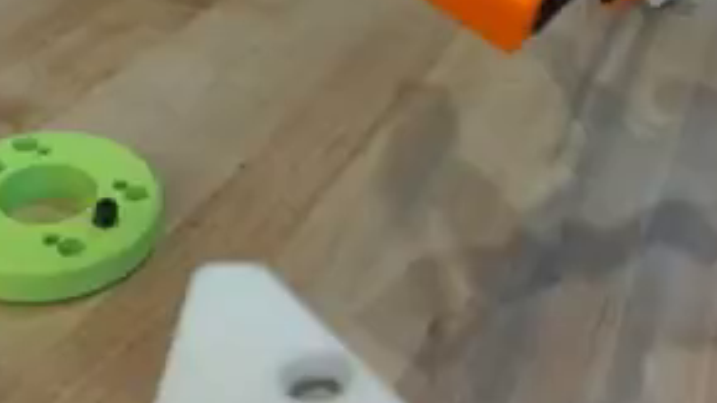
whats closer to the camera the point at (292, 263) or the point at (352, 100)
Answer: the point at (292, 263)
What's the distance to the point at (574, 124) from the camera position? Roughly is fine.
Answer: around 0.49 m
Find the distance between the point at (305, 129) and the point at (352, 100). Roughly is fine.
Answer: around 0.04 m
